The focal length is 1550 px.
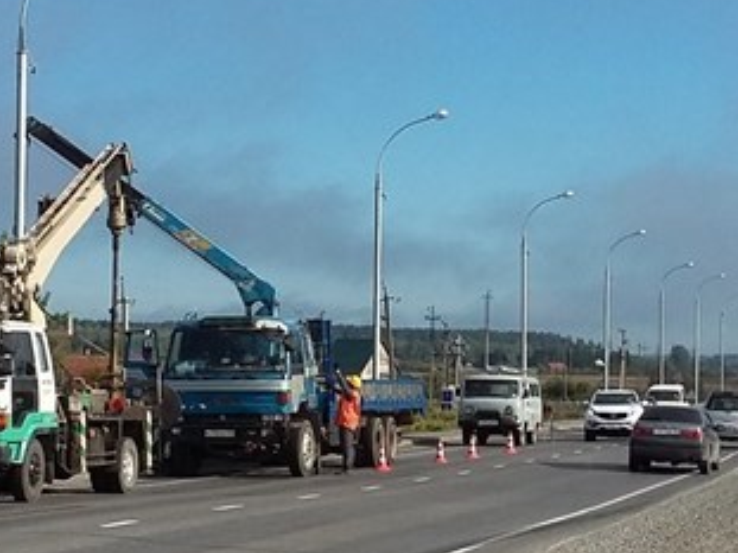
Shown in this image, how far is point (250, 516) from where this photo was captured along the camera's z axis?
73.1 feet

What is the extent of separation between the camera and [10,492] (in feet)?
81.4

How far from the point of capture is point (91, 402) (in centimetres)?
2607

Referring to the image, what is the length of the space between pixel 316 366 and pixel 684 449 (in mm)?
9768

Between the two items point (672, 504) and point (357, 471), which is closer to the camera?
point (672, 504)

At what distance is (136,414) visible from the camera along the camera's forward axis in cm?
2749

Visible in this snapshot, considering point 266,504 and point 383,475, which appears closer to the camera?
point 266,504

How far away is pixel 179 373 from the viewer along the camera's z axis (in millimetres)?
31510

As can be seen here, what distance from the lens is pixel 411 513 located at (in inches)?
931

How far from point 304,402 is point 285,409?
1.21m

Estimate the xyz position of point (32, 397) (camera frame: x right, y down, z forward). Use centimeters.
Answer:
(-508, 182, 2349)

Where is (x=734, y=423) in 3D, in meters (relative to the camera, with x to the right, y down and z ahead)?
(12.78, 5.14, 54.21)

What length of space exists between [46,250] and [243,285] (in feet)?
25.7

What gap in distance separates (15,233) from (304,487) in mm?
7116

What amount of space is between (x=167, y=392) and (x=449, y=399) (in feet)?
143

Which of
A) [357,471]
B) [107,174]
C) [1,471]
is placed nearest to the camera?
[1,471]

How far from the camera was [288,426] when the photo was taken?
3144 centimetres

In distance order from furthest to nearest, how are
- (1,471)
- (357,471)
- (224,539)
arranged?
(357,471)
(1,471)
(224,539)

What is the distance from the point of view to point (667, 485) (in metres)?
32.5

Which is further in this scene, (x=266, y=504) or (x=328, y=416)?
(x=328, y=416)

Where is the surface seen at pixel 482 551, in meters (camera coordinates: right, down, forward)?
(1.34, 3.25, 18.35)

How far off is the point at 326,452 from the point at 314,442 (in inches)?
88.4

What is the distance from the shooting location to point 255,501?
82.6ft
